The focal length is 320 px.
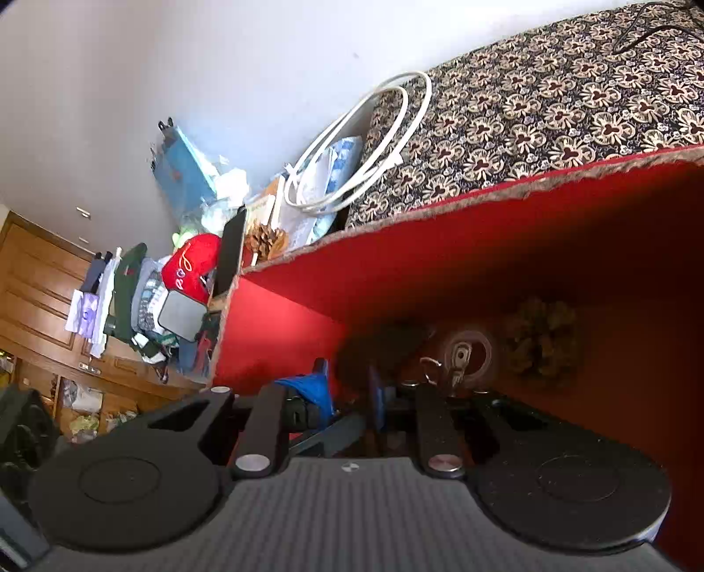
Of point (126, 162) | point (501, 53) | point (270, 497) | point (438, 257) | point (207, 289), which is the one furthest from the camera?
point (126, 162)

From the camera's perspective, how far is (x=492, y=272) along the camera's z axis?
158 millimetres

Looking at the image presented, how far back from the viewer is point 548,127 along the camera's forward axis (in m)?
0.234

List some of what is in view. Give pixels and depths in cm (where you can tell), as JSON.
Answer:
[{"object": "round tape-like ring", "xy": [489, 355]}, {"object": "metal clip", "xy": [460, 355], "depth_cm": 20.7}]

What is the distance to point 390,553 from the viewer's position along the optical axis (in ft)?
0.115

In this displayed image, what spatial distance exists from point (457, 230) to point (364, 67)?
17.49 inches

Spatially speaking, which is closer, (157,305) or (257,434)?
(257,434)

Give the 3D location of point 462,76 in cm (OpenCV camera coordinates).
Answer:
(14.5, -27.4, 34.4)

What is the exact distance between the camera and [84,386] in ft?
5.590

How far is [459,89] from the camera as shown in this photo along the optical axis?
1.109 ft

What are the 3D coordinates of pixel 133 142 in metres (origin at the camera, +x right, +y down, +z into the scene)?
(-0.587, -0.389, 0.674)

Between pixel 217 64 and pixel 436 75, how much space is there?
1.254 ft

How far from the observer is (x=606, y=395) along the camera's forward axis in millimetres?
141

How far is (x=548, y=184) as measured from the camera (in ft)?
0.306

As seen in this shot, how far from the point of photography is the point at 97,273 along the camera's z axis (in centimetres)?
95.7

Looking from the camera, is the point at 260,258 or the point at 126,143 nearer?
the point at 260,258

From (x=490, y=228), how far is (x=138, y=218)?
1.367m

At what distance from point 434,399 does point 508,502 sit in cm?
4.2
